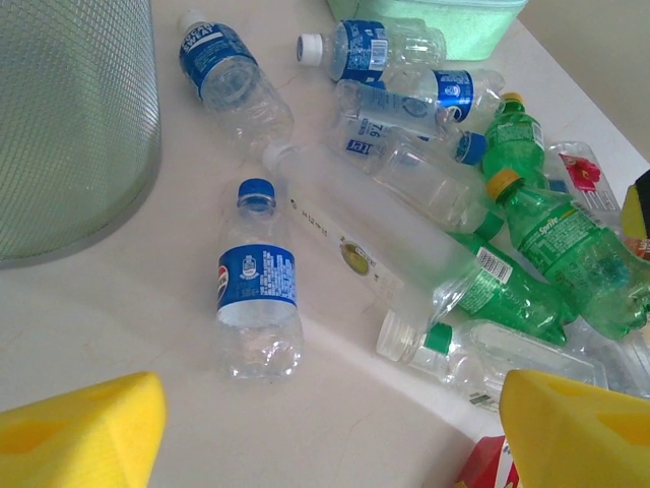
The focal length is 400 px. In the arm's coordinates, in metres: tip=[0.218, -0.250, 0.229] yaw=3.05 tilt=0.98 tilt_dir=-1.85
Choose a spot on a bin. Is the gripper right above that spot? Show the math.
Bin: at (71, 122)
Going straight down, the gripper lands at: (250, 440)
Gap right in the image ≈ -0.118 m
Gap up in the image ≈ 0.143 m
Image right, in the arm's axes = (cos(yaw), sin(yaw)) = (cos(3.05), sin(3.05)) = (-0.996, 0.091)
Image up, in the arm's axes = (-sin(yaw), cos(yaw)) = (-0.091, -0.996)
Move = gap right × image right + gap up × image up = -0.118 × (-0.996, 0.091) + 0.143 × (-0.091, -0.996) = (0.105, -0.153) m
New position = tip + move = (0.218, -0.250) + (0.105, -0.153) = (0.323, -0.403) m
Length of the move = √(0.105² + (-0.153)²) = 0.186 m
Lined up (within 0.02 m)? 0.186 ≥ 0.02, so no
